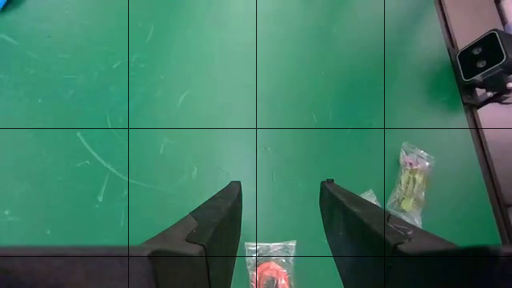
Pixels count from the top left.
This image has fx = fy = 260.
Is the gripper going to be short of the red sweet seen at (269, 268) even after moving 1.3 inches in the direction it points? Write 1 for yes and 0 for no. 1
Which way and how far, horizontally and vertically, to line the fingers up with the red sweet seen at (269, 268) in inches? left 0.1 inches; down 3.6 inches
